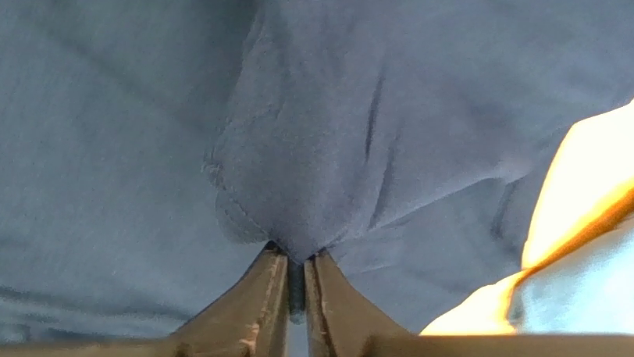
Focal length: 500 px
Camera-to-point x=283, y=23 range? 18.0cm.
Point x=598, y=290 — depth? 29.0cm.
Tell me the distance from the camera to point x=425, y=20. 20.9cm.
How far is it from point x=97, y=77 over to point x=283, y=23? 6.7cm.
Is point x=461, y=218 nearer to the point the photo was taken from than point x=97, y=77? No.
Are the camera and point x=474, y=126 more than 50cm apart? No.
